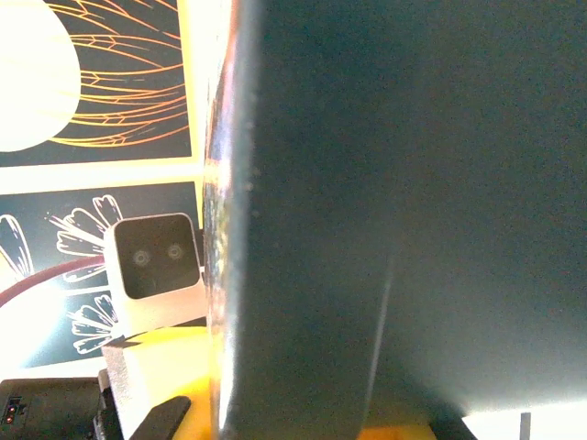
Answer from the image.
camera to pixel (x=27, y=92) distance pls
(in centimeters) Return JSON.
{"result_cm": 56.5}
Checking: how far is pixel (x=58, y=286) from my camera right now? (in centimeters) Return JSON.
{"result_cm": 61.8}
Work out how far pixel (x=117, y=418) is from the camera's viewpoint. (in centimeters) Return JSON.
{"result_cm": 15.3}
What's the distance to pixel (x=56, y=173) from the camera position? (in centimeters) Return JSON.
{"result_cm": 59.2}
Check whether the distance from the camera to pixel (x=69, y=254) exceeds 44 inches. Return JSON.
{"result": false}
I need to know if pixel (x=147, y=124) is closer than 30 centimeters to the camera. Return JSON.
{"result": false}
